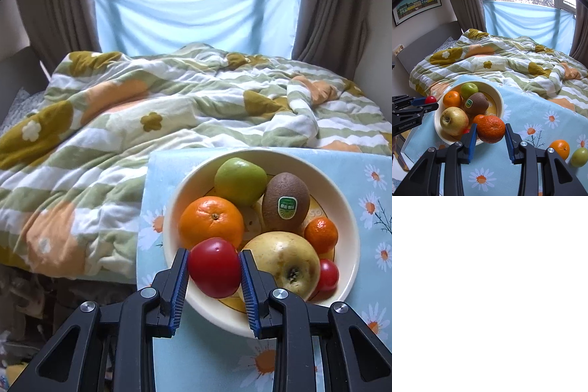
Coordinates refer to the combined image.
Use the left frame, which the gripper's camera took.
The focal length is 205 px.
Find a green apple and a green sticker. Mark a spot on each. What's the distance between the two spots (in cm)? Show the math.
Green apple: pixel (240, 181), depth ~ 19.0 cm
Green sticker: pixel (286, 202), depth ~ 17.8 cm
Difference in the image plane ~ 4.5 cm
Depth difference = 19.0 - 17.8 = 1.2 cm
Straight-line distance = sqrt(difference in the image plane**2 + depth difference**2) = sqrt(4.5**2 + 1.2**2) = 4.7 cm
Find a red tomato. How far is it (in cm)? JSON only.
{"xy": [214, 267], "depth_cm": 10.2}
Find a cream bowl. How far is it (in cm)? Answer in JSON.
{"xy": [344, 243], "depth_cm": 18.6}
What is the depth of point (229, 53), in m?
0.889
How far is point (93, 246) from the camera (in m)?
0.399
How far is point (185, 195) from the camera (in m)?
0.203
